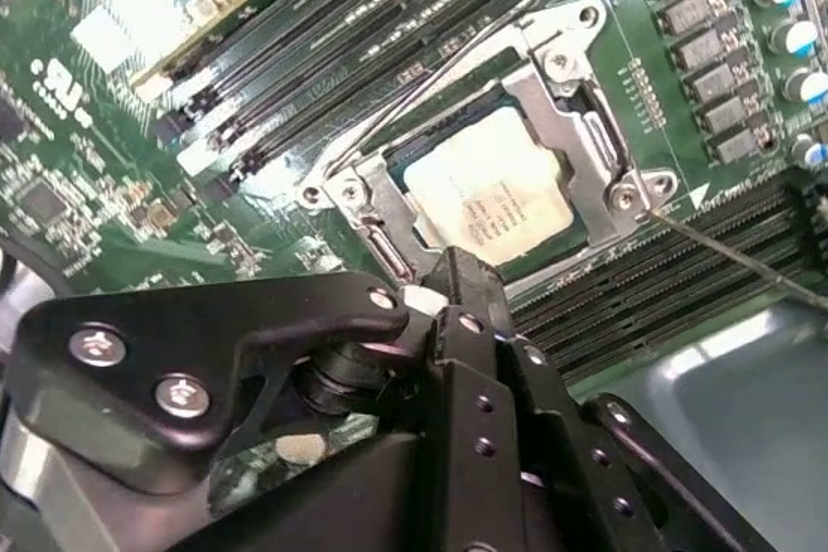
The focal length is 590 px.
To pick up the cpu at <484, 201>, how wide is it across?
1) 2.4 cm 2) 4.7 cm
2) 4.7 cm
Let me know the depth of the thin lever at <758, 270>.
1) 41.4 cm 2) 19.9 cm
2) 19.9 cm
